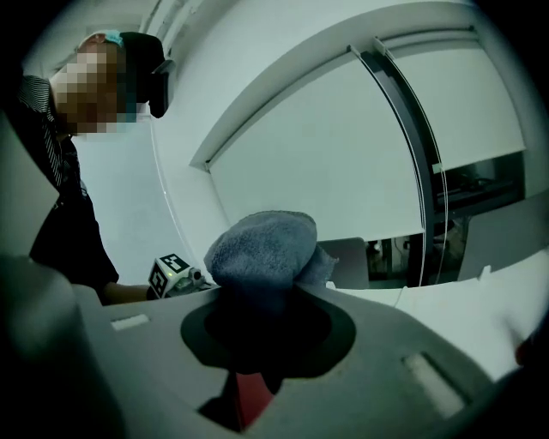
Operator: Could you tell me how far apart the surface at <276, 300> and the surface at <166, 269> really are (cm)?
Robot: About 24.2 cm
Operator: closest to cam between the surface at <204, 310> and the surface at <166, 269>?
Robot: The surface at <204, 310>
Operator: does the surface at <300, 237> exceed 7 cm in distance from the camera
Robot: Yes
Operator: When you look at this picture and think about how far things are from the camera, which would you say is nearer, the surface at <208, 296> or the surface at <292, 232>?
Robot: The surface at <208, 296>
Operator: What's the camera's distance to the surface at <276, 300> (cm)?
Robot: About 8.9 cm
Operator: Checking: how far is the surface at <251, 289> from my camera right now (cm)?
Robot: About 8.6 cm
